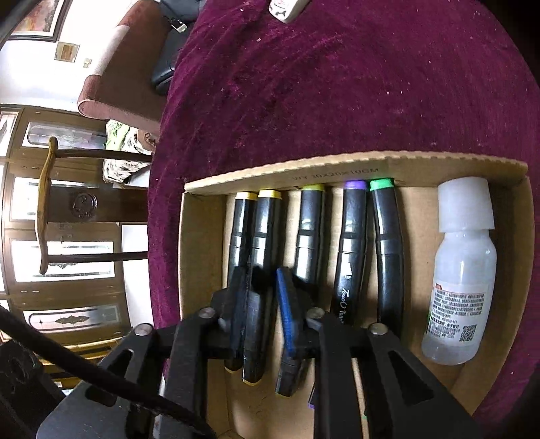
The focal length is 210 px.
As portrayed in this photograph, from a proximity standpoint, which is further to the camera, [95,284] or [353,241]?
[95,284]

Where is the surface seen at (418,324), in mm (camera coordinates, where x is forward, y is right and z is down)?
(81, 86, 55)

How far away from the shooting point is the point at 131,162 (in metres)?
1.59

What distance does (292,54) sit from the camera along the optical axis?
0.13 meters

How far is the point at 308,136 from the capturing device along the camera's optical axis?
5.02 inches

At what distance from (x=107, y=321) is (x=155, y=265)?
10.465ft

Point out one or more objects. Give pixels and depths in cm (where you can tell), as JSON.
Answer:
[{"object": "white bottle", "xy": [462, 270]}, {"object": "cardboard box", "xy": [354, 169], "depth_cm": 8.0}]

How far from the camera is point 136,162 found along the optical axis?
1.61 metres

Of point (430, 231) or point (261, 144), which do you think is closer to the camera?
point (430, 231)

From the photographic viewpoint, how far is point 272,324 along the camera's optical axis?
0.13 meters

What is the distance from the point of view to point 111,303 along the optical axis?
89.12 inches

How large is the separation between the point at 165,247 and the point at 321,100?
8.00 inches

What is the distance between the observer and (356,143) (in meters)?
0.11

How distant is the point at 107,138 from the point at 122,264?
171.5 centimetres

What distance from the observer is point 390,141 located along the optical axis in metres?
0.10

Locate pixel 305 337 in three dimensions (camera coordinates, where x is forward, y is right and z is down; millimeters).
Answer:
(66, 16, 41)

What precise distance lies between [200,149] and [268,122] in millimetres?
74

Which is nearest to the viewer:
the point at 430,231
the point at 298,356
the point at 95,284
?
the point at 298,356
